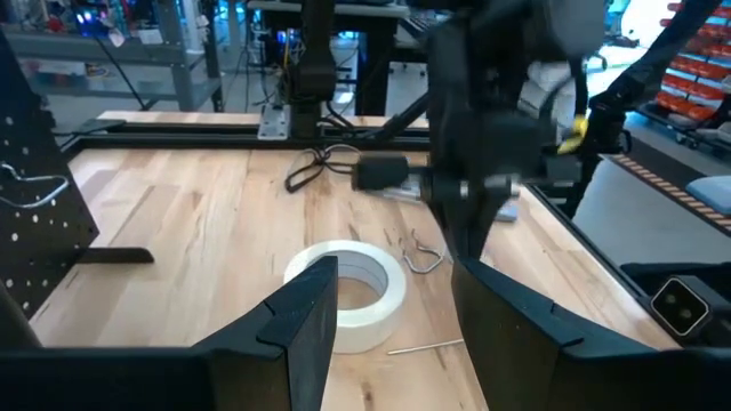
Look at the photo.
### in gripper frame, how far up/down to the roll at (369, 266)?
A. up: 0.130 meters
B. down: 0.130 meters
B

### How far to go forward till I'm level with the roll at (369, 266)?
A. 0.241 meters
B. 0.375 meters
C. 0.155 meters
A

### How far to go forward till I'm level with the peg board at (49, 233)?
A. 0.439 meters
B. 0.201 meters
B

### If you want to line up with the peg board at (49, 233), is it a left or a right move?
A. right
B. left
B

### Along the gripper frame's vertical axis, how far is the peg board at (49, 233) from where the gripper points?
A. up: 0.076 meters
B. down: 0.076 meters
B

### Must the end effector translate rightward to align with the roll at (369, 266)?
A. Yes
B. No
B

